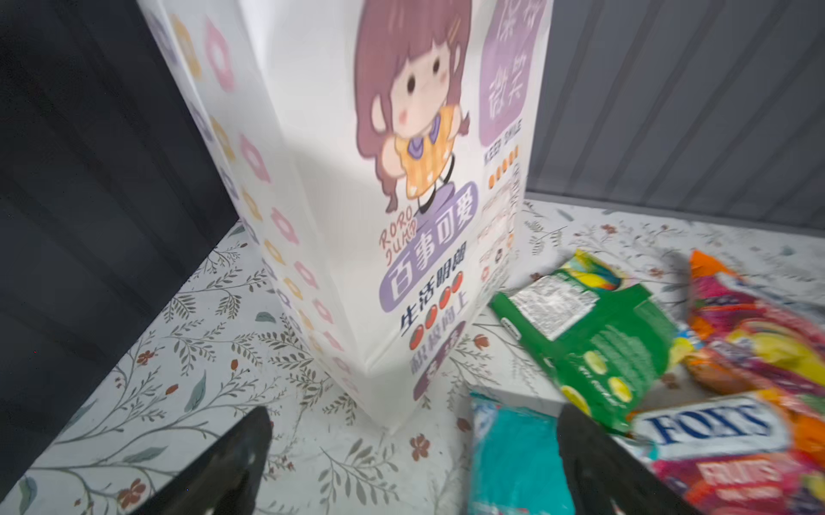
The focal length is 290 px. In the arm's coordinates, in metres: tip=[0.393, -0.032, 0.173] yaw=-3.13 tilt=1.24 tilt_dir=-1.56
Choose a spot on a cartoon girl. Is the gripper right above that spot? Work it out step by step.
Cartoon girl: pixel (414, 34)
Spot straight below the gripper: (407, 499)
Error right in the picture ~ 0.000 m
Error up in the picture ~ 0.088 m
Picture right, in the arm's axes = (cos(yaw), sin(yaw)) = (cos(-3.13), sin(-3.13)) = (-1.000, -0.012)
Picture up, in the arm's axes = (-sin(yaw), cos(yaw)) = (0.012, -1.000)
Move = error right * picture right + error up * picture up = 0.000 * (-1.000, -0.012) + 0.088 * (0.012, -1.000) = (0.001, -0.088) m
Goal = tip + move = (0.393, -0.032) + (0.001, -0.088) = (0.394, -0.120) m
Distance to move = sqrt(0.001**2 + (-0.088)**2) = 0.088 m
Lined up (within 0.02 m)? 0.088 >= 0.02, so no
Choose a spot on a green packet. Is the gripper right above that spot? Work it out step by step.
Green packet: pixel (594, 329)
Spot straight below the gripper: (407, 499)
Error right in the picture ~ 0.167 m
Error up in the picture ~ 0.108 m
Picture right, in the arm's axes = (cos(yaw), sin(yaw)) = (cos(-3.13), sin(-3.13)) = (-1.000, -0.012)
Picture up, in the arm's axes = (-sin(yaw), cos(yaw)) = (0.012, -1.000)
Move = error right * picture right + error up * picture up = 0.167 * (-1.000, -0.012) + 0.108 * (0.012, -1.000) = (-0.166, -0.110) m
Goal = tip + move = (0.393, -0.032) + (-0.166, -0.110) = (0.227, -0.142) m
Distance to move = sqrt((-0.166)**2 + (-0.110)**2) = 0.199 m
Lined up (within 0.02 m)? 0.199 >= 0.02, so no
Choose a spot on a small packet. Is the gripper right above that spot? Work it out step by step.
Small packet: pixel (734, 460)
Spot straight below the gripper: (407, 499)
Error right in the picture ~ 0.220 m
Error up in the picture ~ 0.013 m
Picture right, in the arm's axes = (cos(yaw), sin(yaw)) = (cos(-3.13), sin(-3.13)) = (-1.000, -0.012)
Picture up, in the arm's axes = (-sin(yaw), cos(yaw)) = (0.012, -1.000)
Move = error right * picture right + error up * picture up = 0.220 * (-1.000, -0.012) + 0.013 * (0.012, -1.000) = (-0.220, -0.016) m
Goal = tip + move = (0.393, -0.032) + (-0.220, -0.016) = (0.173, -0.048) m
Distance to move = sqrt((-0.220)**2 + (-0.016)**2) = 0.221 m
Lined up (within 0.02 m)? 0.221 >= 0.02, so no
